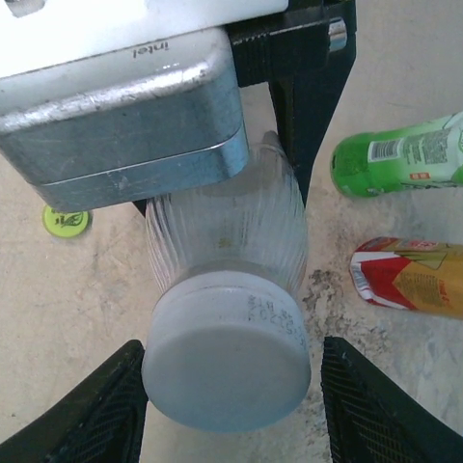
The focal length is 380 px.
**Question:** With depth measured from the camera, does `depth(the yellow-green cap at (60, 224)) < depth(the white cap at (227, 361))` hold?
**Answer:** no

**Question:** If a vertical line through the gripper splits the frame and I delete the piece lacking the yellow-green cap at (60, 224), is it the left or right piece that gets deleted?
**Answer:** right

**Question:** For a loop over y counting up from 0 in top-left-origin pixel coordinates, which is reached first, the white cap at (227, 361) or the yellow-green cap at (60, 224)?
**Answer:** the yellow-green cap

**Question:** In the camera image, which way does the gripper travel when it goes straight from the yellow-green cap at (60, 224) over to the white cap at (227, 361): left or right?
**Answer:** right

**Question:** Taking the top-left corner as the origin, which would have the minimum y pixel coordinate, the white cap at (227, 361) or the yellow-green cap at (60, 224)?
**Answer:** the yellow-green cap

